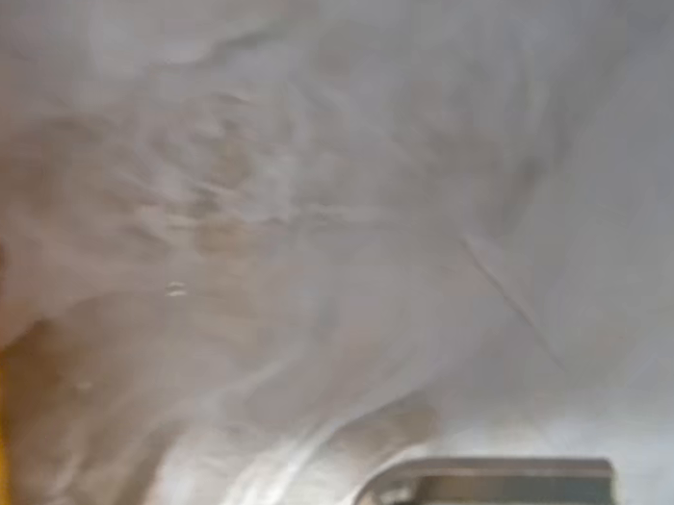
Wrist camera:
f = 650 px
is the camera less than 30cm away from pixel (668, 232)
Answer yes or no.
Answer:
yes
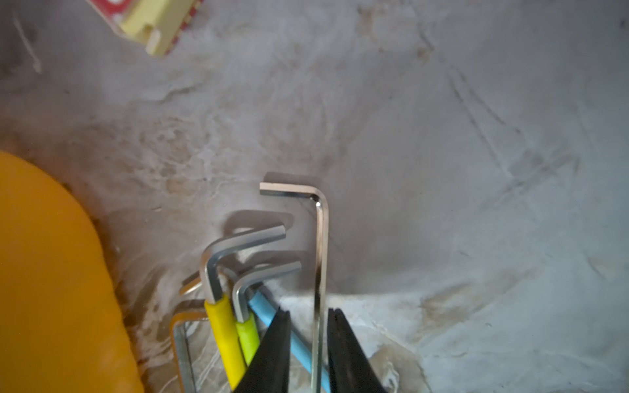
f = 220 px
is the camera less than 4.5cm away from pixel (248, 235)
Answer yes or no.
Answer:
no
